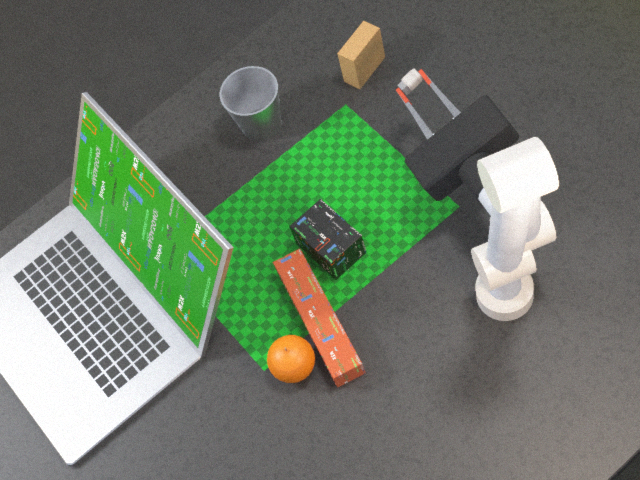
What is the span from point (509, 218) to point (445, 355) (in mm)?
337

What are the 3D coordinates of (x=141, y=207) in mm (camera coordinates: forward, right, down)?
(1509, -249, -45)

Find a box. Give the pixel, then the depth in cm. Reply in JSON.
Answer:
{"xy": [361, 54], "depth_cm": 164.6}

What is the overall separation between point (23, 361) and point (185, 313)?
256 millimetres

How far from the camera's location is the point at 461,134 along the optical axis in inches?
56.60

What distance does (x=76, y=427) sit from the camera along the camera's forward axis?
1.50 meters

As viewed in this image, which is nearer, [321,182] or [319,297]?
[319,297]

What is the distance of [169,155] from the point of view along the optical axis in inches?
67.00

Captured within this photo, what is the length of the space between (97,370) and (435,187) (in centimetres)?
54.2

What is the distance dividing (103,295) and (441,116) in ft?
1.89

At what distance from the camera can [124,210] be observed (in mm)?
1549

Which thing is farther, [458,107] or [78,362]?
[458,107]

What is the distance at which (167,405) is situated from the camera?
1506 mm

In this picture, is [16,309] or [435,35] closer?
[16,309]

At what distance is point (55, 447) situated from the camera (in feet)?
4.89

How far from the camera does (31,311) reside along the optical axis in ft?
5.24

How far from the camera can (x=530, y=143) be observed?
3.656 feet

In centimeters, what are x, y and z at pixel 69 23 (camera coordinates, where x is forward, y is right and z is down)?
(284.4, -65.8, -56.9)
